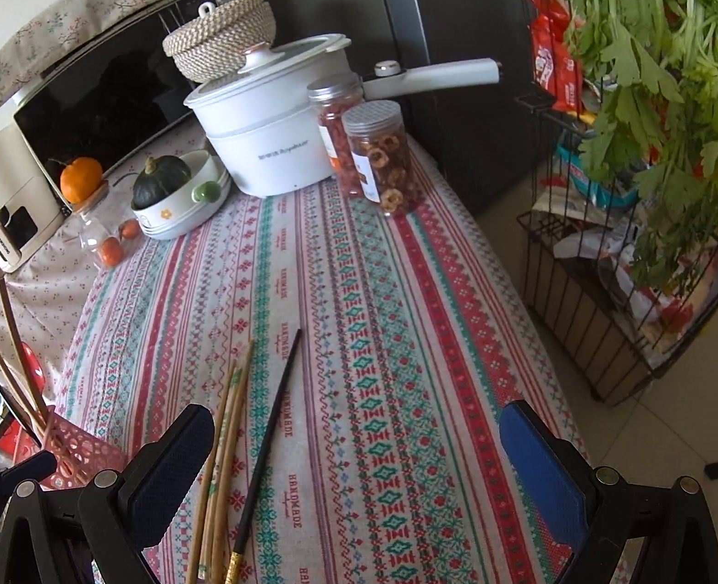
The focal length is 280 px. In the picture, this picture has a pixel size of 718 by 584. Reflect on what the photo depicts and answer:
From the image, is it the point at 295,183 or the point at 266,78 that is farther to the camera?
the point at 295,183

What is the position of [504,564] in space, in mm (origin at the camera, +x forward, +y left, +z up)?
(141, -88, -163)

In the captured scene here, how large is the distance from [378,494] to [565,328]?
1.361 feet

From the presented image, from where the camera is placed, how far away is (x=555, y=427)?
0.188 m

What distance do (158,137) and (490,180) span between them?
29.75 inches

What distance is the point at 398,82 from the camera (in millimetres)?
404

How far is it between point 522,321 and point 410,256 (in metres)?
0.128

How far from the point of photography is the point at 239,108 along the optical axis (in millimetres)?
342

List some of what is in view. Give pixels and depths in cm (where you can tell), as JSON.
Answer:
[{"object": "basket", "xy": [78, 452]}, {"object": "bamboo chopsticks", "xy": [225, 433], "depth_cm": 24.9}]

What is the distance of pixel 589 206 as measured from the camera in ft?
1.034

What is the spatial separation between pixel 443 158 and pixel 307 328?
460 millimetres

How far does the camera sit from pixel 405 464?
209 mm

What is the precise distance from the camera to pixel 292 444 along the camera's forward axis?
0.783 feet

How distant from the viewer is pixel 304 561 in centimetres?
17.5

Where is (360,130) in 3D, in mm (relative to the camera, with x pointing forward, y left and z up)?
(299, -1, 155)

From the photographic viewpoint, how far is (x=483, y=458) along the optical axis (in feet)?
0.635

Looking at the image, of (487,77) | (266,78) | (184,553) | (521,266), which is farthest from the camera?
(521,266)

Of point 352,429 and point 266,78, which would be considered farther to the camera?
point 266,78
